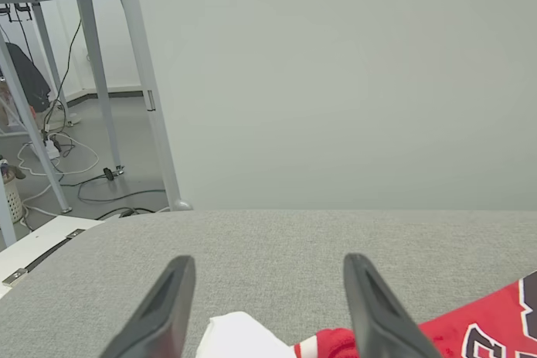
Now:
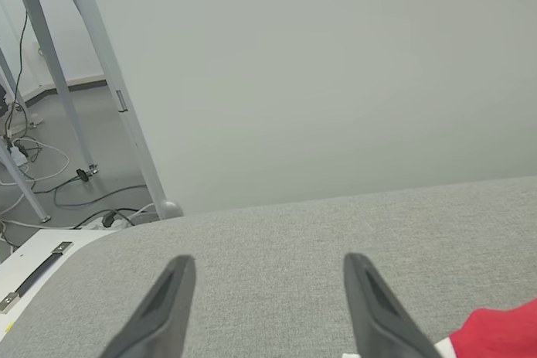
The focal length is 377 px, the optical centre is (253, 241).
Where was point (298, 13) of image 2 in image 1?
[325, 36]
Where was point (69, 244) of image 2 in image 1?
[82, 231]
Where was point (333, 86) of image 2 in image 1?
[351, 108]
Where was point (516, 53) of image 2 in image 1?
[532, 95]
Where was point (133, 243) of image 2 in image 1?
[138, 227]
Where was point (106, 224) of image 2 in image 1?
[121, 217]
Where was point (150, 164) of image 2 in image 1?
[169, 163]
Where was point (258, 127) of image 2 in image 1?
[276, 140]
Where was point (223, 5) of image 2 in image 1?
[256, 22]
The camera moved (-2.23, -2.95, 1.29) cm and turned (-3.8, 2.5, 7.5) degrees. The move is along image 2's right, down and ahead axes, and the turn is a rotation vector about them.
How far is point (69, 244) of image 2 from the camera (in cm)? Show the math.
Same point in image 1: (82, 231)
Lens distortion: small
Without the rotation = (82, 231) rotated by (3.8, -2.5, -7.5) degrees = (60, 230)
Shift in y = 230 - 244 = -14 px
Pixels from centre = 230 - 241 = -11 px
Depth = (focal length × move down - pixels from centre × move ahead) / shift = (377 × (-2.95) - (-11) × 1.29) / (-14) = (-1112.15 - (-14.19)) / (-14) = -1097.96 / (-14) = 78.4 cm
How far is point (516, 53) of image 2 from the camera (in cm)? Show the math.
Same point in image 1: (532, 95)
Lens distortion: too large to triangulate
Estimated depth ≈ 49.8 cm
